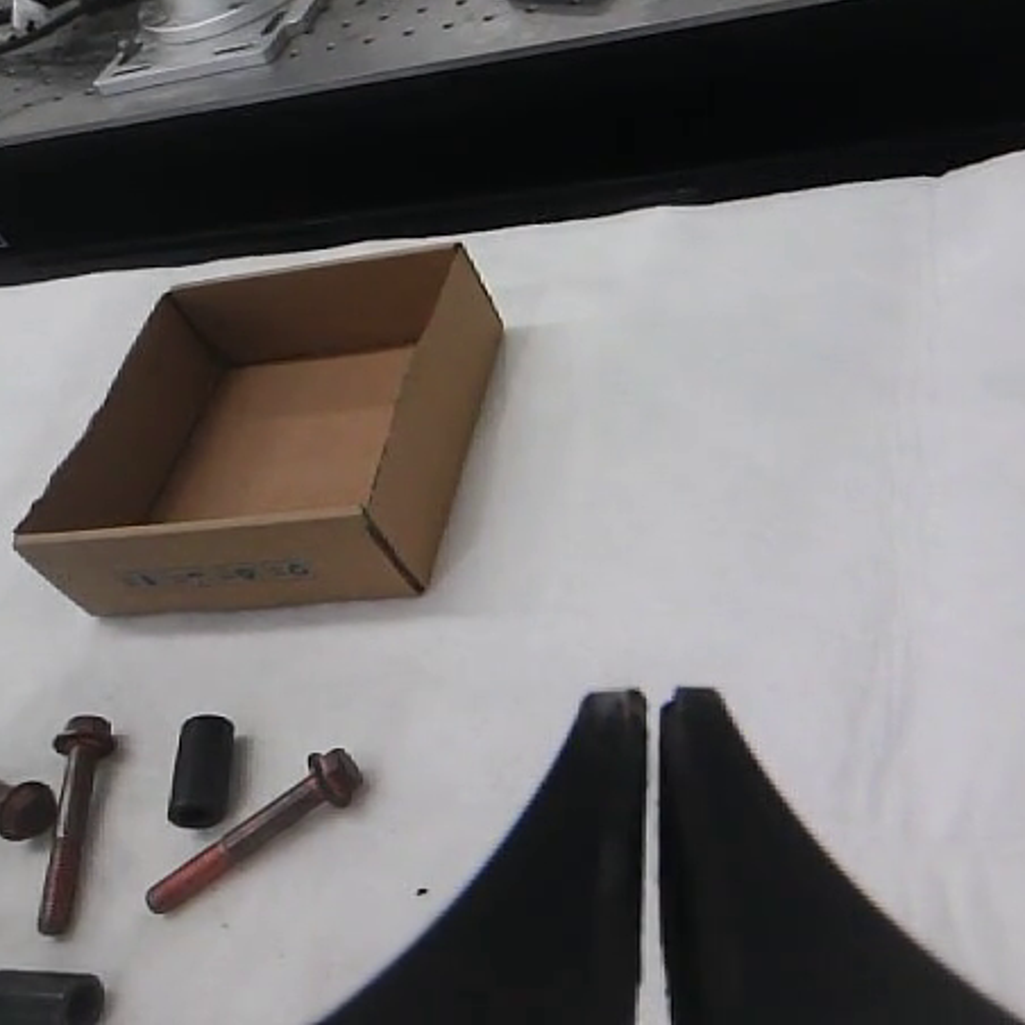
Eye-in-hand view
If the box near (268, 456) were pushed a little toward the left edge of the frame, would it get farther from the centre?
Options: yes | no
Answer:
yes
To centre the box near (268, 456) in the photo, should the box near (268, 456) be slid right or left, as seen from the camera?
Options: right | left
Answer:
right
Which way does the copper-coloured bolt near (87, 740) travel if it's shoved inward, toward the photo's middle, right or left?
Options: left | right
Answer:
right
